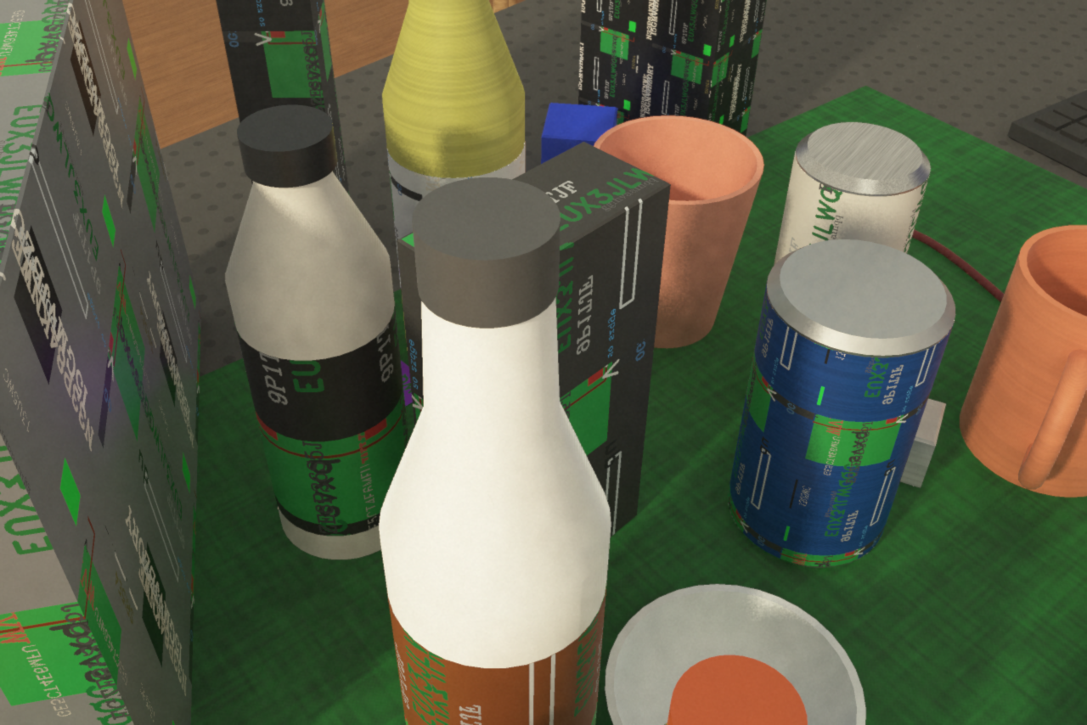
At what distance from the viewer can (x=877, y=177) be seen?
0.414 m

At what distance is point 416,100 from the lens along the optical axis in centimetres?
42.9

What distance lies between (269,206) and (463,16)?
0.123 m

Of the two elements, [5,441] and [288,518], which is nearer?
[5,441]

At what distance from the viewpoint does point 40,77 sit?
1.028 feet

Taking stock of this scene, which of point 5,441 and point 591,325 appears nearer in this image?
point 5,441

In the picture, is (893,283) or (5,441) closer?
(5,441)

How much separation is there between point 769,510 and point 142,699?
23.8 centimetres

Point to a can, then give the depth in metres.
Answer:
(835, 398), 0.375 metres

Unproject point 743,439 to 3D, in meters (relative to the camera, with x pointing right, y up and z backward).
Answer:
(0.080, -0.031, -0.428)

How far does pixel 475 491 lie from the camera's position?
0.801 feet

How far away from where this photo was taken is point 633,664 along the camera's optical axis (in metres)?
0.389

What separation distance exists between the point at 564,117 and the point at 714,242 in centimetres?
18.1

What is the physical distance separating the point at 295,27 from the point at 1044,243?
35.5cm

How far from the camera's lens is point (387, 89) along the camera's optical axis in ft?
1.451

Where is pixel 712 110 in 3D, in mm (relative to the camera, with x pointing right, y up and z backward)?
(99, 147, -626)

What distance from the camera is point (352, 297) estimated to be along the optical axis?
0.361 m

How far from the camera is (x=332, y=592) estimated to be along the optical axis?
16.84 inches
